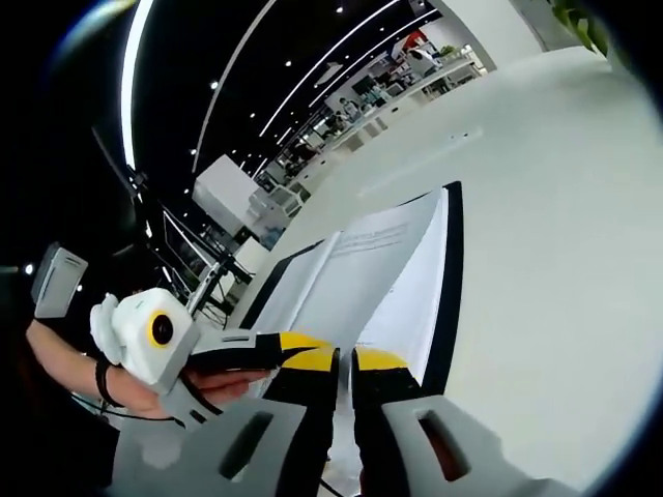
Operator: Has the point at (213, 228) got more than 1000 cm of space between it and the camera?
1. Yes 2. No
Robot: 2. No
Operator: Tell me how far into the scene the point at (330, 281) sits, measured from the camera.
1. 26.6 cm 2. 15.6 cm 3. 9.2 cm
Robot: 1. 26.6 cm
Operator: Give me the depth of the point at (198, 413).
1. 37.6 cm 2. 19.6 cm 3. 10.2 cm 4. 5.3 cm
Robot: 3. 10.2 cm
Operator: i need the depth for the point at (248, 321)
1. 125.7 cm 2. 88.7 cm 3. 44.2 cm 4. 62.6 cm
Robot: 3. 44.2 cm
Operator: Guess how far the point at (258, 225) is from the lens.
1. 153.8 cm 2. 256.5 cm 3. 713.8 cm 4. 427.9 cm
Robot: 4. 427.9 cm
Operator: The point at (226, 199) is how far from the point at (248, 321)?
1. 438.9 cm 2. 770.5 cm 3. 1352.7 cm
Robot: 1. 438.9 cm
